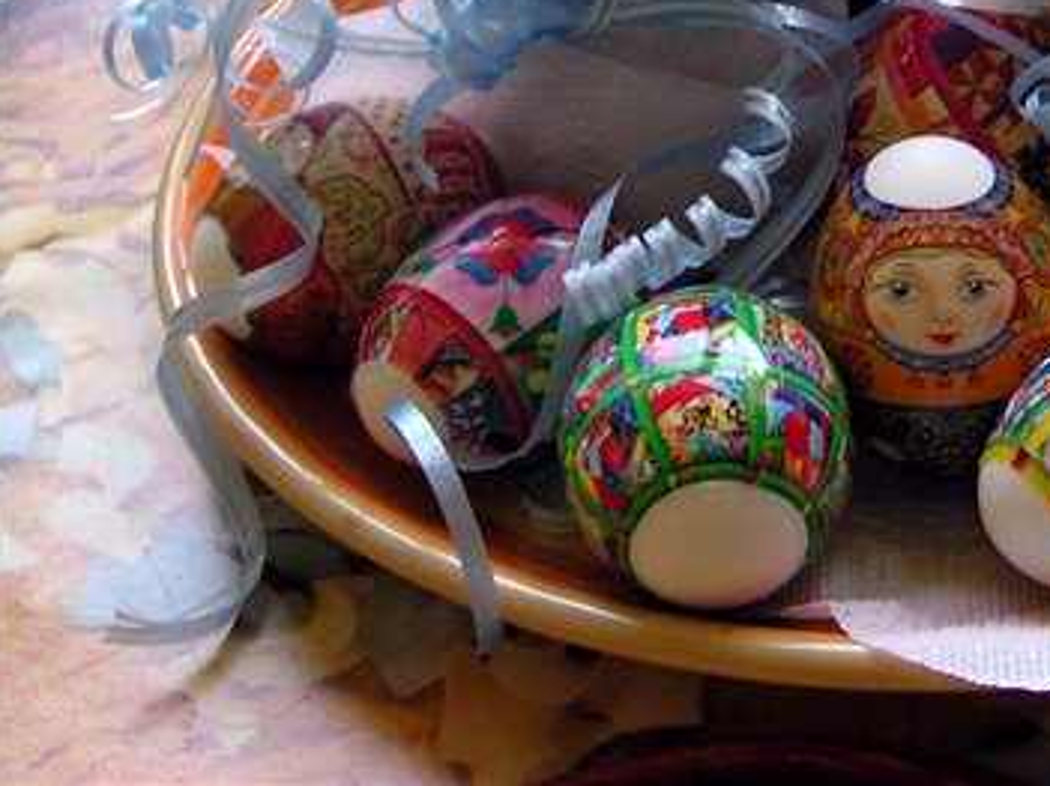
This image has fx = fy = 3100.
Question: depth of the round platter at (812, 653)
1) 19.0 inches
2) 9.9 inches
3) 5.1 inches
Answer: 1

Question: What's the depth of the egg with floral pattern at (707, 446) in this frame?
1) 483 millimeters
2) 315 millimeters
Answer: 1

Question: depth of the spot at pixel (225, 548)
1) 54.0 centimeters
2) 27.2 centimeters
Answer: 1

